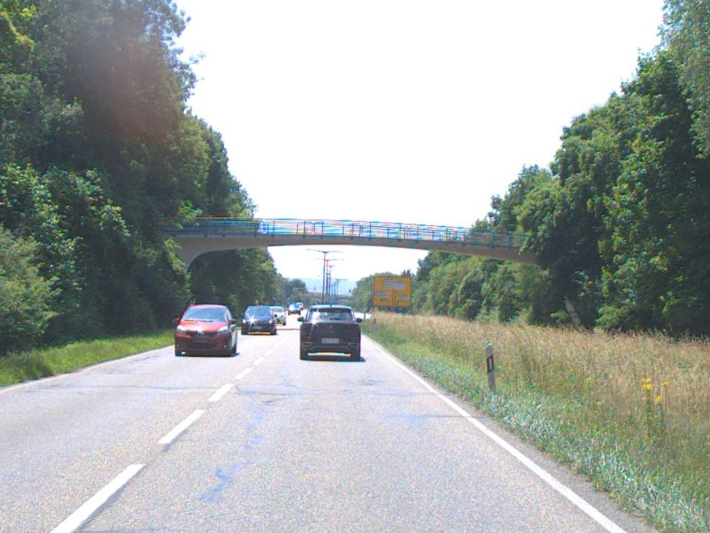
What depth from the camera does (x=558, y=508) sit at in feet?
30.0

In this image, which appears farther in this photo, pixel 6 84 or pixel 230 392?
pixel 6 84

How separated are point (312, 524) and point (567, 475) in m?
3.38

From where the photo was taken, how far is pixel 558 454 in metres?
12.3

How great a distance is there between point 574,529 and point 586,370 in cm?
1138

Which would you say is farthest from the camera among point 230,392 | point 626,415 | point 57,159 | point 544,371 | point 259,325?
point 259,325

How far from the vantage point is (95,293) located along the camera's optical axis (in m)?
49.8

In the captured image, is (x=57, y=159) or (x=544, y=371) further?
(x=57, y=159)

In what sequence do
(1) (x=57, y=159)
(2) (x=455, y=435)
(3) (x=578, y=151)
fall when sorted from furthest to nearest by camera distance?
(3) (x=578, y=151) → (1) (x=57, y=159) → (2) (x=455, y=435)

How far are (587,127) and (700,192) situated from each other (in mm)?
30467

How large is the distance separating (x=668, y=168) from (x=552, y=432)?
112 feet

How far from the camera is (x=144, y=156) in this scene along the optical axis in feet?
200

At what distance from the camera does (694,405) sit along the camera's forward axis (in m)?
14.5

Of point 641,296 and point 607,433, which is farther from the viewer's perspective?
point 641,296

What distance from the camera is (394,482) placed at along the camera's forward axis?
1035 centimetres

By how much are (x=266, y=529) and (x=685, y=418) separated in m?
7.32

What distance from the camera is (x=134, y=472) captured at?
10673mm

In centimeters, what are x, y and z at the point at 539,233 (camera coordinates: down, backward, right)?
(-193, -7544, 1169)

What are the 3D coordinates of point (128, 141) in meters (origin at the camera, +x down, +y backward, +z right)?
(-5.49, -55.41, -10.48)

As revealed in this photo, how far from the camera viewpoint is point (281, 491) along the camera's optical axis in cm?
975

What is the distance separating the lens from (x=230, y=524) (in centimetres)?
838

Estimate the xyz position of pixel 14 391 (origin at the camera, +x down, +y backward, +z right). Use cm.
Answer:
(205, -2042, -585)

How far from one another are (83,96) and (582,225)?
31927 millimetres
